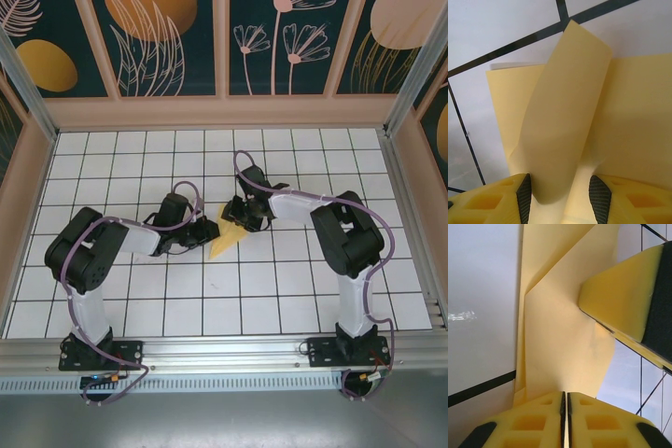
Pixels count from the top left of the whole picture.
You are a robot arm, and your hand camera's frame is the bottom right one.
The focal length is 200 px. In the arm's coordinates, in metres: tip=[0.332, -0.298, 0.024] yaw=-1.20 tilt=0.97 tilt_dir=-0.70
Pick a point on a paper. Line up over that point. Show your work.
Paper: pixel (554, 338)
Going straight down, the gripper lands at: (545, 393)
Error right in the picture ≈ 0.007 m
Error up in the picture ≈ 0.028 m
Picture right, in the arm's axes = (cos(yaw), sin(yaw)) = (cos(-1.20), sin(-1.20)) = (0.362, -0.932)
Picture up, in the arm's axes = (-sin(yaw), cos(yaw)) = (0.932, 0.362)
Move = error right × picture right + error up × picture up = 0.007 × (0.362, -0.932) + 0.028 × (0.932, 0.362) = (0.029, 0.004) m
Target = tip + move = (0.332, -0.298) + (0.029, 0.004) = (0.361, -0.294) m
Distance to move = √(0.029² + 0.004²) = 0.029 m
Lined up before the move (within 0.02 m)? 0.029 ≥ 0.02, so no
